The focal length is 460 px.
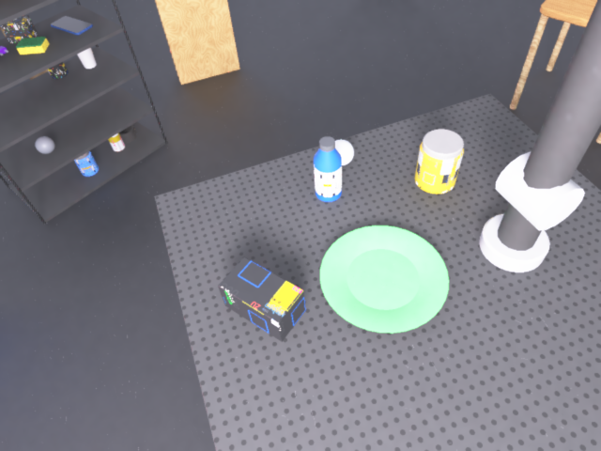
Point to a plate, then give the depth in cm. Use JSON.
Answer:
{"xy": [384, 279], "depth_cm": 84.0}

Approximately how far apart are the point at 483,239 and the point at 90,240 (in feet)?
4.791

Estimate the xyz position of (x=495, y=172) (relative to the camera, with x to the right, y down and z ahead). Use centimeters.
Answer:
(42.1, -11.5, 99.7)

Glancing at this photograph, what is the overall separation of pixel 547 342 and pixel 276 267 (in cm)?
47.8

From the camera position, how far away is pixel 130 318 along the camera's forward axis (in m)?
1.539

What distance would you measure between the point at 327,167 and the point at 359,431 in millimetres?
471

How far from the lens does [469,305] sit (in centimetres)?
80.0

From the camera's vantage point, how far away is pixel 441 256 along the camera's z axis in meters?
0.868

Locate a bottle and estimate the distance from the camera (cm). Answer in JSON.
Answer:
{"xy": [328, 170], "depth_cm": 90.5}

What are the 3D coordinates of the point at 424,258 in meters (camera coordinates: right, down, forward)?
(0.230, 0.062, 0.855)

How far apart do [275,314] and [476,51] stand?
2.199 meters

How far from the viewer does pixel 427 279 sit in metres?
0.829

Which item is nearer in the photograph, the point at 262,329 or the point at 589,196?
the point at 262,329

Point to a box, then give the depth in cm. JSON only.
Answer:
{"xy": [263, 298], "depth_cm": 75.6}

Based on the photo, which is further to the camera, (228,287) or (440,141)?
(440,141)

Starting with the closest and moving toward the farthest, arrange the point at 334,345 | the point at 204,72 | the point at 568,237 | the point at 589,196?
the point at 334,345, the point at 568,237, the point at 589,196, the point at 204,72

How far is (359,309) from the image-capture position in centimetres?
79.8

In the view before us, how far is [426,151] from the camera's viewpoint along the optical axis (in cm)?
90.3

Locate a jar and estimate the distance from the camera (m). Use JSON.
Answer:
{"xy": [439, 161], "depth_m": 0.897}

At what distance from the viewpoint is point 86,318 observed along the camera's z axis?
1.548m

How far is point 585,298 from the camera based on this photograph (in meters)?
0.795
